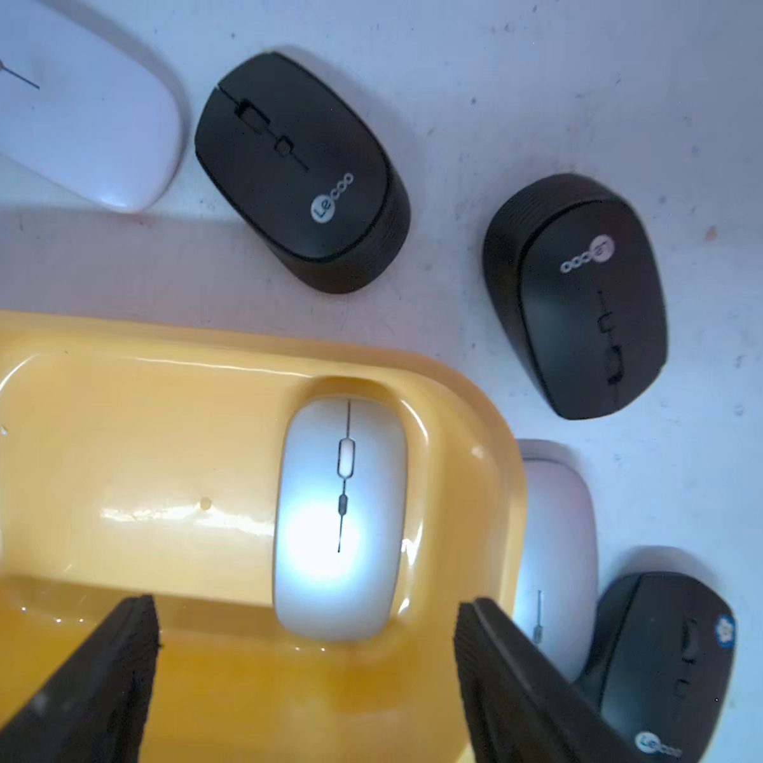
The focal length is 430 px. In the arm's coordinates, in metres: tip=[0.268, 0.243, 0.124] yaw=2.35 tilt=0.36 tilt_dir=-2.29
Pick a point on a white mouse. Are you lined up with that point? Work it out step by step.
White mouse: pixel (337, 549)
Going straight down, the gripper lands at: (326, 482)
Error right in the image ≈ 0.006 m
Error up in the image ≈ -0.028 m
Image right, in the arm's axes = (cos(yaw), sin(yaw)) = (cos(2.35), sin(2.35)) = (-0.703, 0.711)
Image up, in the arm's axes = (-sin(yaw), cos(yaw)) = (-0.711, -0.703)
Move = error right * image right + error up * image up = 0.006 * (-0.703, 0.711) + (-0.028) * (-0.711, -0.703) = (0.016, 0.024) m
New position = tip + move = (0.268, 0.243) + (0.016, 0.024) = (0.284, 0.267) m
Distance to move = sqrt(0.016^2 + 0.024^2) = 0.029 m
Lined up (within 0.02 m)? 0.029 >= 0.02, so no
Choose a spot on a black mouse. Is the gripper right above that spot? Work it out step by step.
Black mouse: pixel (291, 154)
Going straight down, the gripper lands at: (326, 482)
Error right in the image ≈ -0.015 m
Error up in the image ≈ 0.123 m
Image right, in the arm's axes = (cos(yaw), sin(yaw)) = (cos(2.35), sin(2.35)) = (-0.703, 0.711)
Image up, in the arm's axes = (-sin(yaw), cos(yaw)) = (-0.711, -0.703)
Move = error right * image right + error up * image up = -0.015 * (-0.703, 0.711) + 0.123 * (-0.711, -0.703) = (-0.077, -0.097) m
New position = tip + move = (0.268, 0.243) + (-0.077, -0.097) = (0.191, 0.146) m
Distance to move = sqrt((-0.077)^2 + (-0.097)^2) = 0.124 m
Lined up (within 0.02 m)? 0.124 >= 0.02, so no
